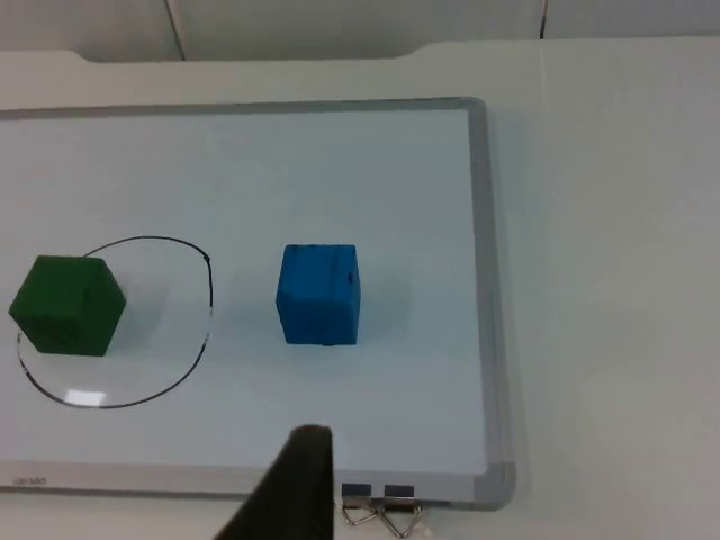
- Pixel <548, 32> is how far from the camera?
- I'd say 0.710 m.
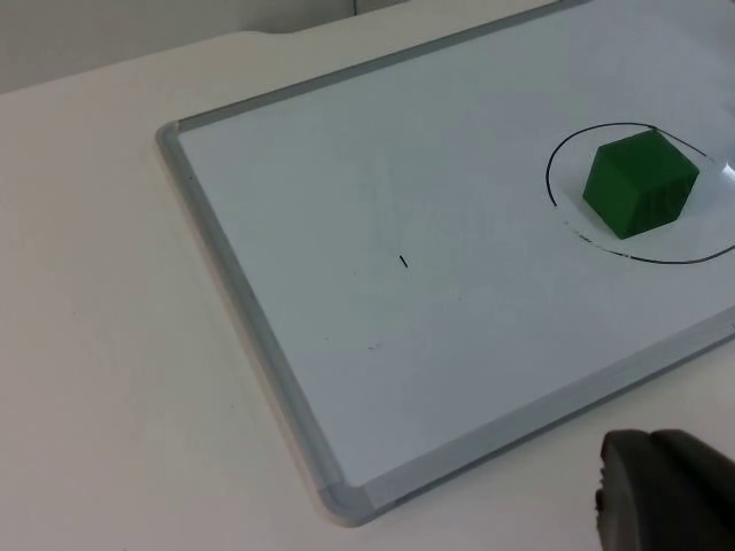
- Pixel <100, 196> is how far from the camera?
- I'd say 0.565 m.
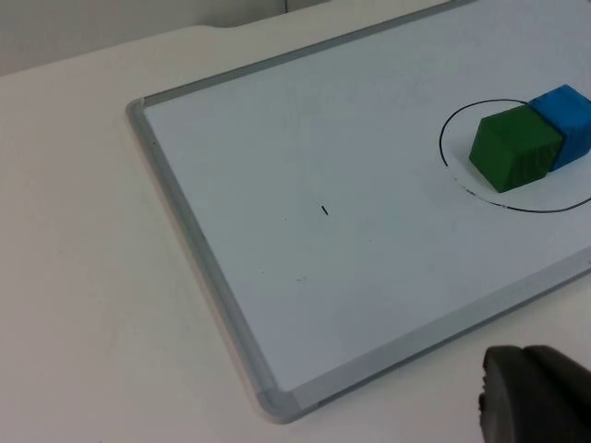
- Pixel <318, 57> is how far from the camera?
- I'd say 0.656 m.
